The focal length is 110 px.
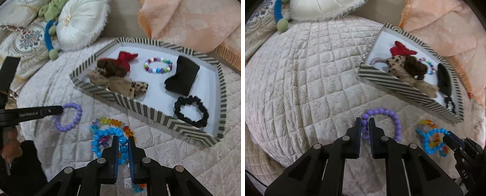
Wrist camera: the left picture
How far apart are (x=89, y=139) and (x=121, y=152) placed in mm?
70

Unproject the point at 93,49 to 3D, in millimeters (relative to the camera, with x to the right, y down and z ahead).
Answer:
(-118, -216, 423)

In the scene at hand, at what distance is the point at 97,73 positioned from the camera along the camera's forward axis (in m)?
0.230

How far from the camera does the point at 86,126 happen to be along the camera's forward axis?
7.11 inches

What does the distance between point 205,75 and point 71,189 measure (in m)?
0.312

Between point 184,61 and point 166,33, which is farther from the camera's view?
point 166,33

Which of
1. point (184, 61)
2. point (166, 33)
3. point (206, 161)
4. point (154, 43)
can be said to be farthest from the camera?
point (166, 33)

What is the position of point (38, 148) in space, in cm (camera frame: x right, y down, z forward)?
(-19.2, 10.7, 17.3)

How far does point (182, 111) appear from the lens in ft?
0.526

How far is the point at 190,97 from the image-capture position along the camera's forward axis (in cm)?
16.1

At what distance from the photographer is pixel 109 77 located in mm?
206

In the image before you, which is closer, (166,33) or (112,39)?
(166,33)

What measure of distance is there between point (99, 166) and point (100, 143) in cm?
8.5

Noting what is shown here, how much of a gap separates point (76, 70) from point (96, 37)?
10.51 inches

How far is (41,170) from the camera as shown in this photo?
0.449 feet

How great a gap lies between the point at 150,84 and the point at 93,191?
0.666ft

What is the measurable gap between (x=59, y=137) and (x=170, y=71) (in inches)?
11.00

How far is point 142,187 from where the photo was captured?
0.091m

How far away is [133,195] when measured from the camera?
3.70 inches

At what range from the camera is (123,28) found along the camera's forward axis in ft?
1.509

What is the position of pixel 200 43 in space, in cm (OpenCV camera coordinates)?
(25.5, -18.9, 24.4)

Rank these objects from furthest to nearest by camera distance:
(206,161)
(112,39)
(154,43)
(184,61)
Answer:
1. (112,39)
2. (154,43)
3. (184,61)
4. (206,161)

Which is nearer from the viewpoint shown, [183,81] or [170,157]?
[170,157]
